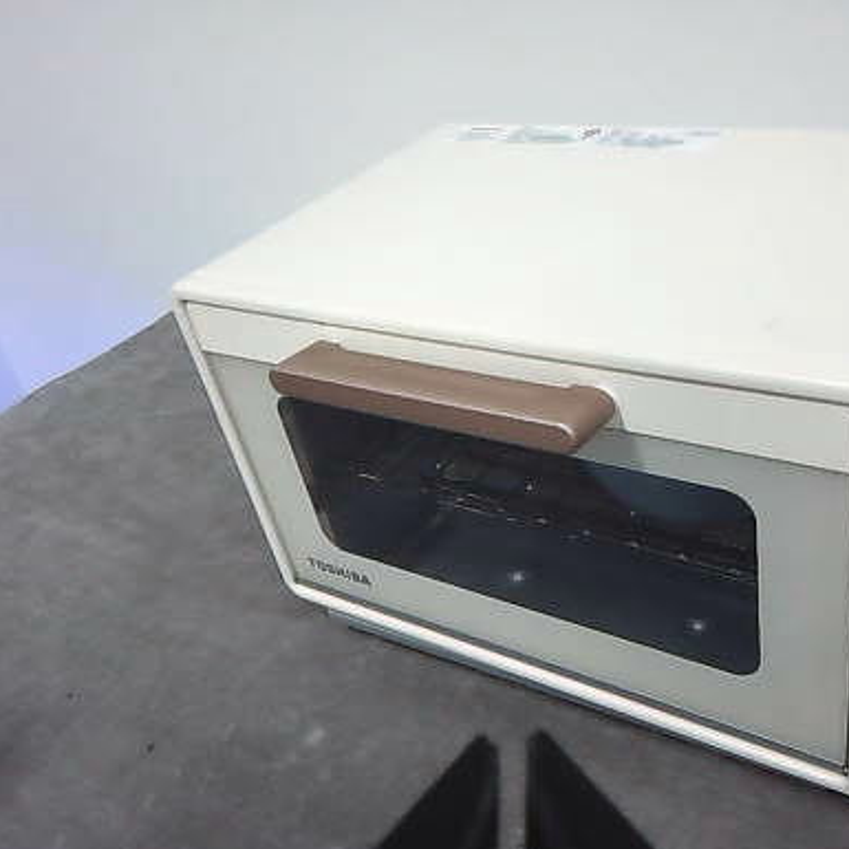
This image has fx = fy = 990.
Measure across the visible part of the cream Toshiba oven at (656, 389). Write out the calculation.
Physical size ≈ 26.5 cm
Opposite edges: (589, 704), (712, 130)
Size in the image = √((712 − 589)² + (704 − 130)²) = 587 px
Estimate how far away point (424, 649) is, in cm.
51.5
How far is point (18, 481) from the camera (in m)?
0.73
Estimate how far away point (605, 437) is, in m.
0.34
